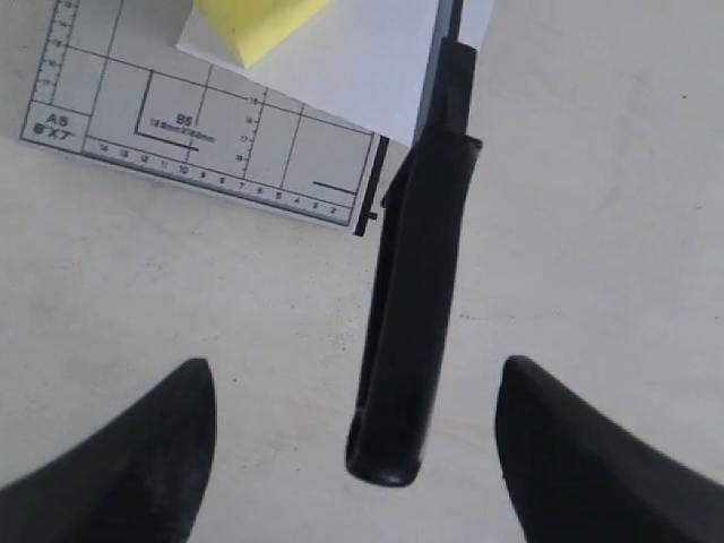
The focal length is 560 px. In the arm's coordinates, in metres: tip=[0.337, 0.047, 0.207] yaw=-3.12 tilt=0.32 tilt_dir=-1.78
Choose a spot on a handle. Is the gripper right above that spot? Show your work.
Handle: pixel (413, 306)
Spot straight below the gripper: (357, 396)
Offset right in the picture ≈ 0.007 m
Offset up in the picture ≈ 0.023 m
Picture right, in the arm's axes = (cos(yaw), sin(yaw)) = (cos(-3.12), sin(-3.12)) = (-1.000, -0.022)
Picture up, in the arm's axes = (-sin(yaw), cos(yaw)) = (0.022, -1.000)
Move = offset right × picture right + offset up × picture up = 0.007 × (-1.000, -0.022) + 0.023 × (0.022, -1.000) = (-0.006, -0.023) m
Target = tip + move = (0.337, 0.047) + (-0.006, -0.023) = (0.331, 0.024) m
Length of the move = √((-0.006)² + (-0.023)²) = 0.024 m
Lined up (within 0.02 m)? 0.024 ≥ 0.02, so no
